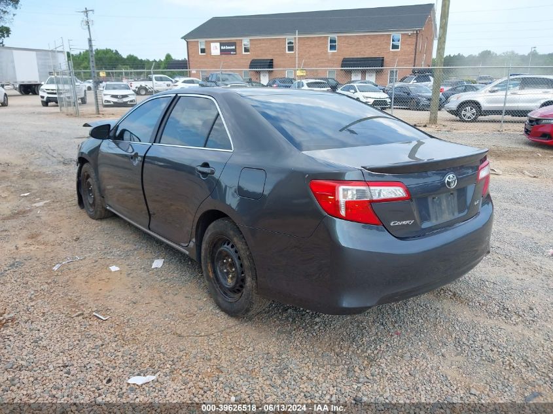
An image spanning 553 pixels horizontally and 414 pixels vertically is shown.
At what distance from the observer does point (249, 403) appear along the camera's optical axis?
2.36 m

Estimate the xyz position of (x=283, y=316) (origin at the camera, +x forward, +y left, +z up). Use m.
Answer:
(3.21, -0.05, -0.81)

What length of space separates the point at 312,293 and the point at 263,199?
2.08 feet

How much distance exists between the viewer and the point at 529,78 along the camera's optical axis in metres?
15.3

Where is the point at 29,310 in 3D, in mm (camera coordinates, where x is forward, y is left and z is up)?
(3277, 1860, -780)

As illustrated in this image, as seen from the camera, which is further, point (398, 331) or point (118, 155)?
point (118, 155)

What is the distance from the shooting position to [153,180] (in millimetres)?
3793

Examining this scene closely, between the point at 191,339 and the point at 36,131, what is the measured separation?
14061 mm

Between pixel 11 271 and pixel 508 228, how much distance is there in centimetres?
515

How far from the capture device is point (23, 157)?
32.2 ft

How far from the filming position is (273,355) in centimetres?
276

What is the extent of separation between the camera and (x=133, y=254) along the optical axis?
4.34 metres

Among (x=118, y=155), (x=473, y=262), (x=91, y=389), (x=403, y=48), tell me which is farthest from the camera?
(x=403, y=48)

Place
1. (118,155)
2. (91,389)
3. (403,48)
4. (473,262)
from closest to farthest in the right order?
1. (91,389)
2. (473,262)
3. (118,155)
4. (403,48)

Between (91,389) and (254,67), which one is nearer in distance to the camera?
(91,389)

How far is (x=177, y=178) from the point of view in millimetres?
3451

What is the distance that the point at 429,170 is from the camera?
2570 millimetres

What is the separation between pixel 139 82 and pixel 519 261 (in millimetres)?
37180

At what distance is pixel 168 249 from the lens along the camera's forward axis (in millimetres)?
4457

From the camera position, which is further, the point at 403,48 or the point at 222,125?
the point at 403,48

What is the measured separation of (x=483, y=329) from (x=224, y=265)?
1.87 m

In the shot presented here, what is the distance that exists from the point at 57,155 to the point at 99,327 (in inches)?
317

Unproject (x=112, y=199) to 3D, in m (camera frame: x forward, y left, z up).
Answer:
(4.71, 1.77, 0.08)
